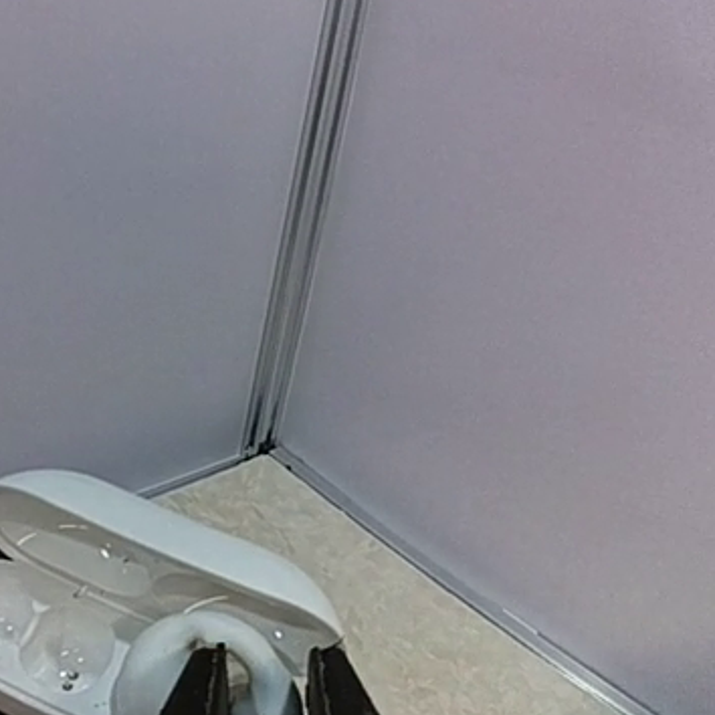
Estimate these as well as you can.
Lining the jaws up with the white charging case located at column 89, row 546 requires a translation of 1.1 in left and 0.4 in up.
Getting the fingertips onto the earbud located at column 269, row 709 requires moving 0.0 in right, 0.0 in down and 0.2 in back.
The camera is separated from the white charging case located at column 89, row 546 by 4.1 in.
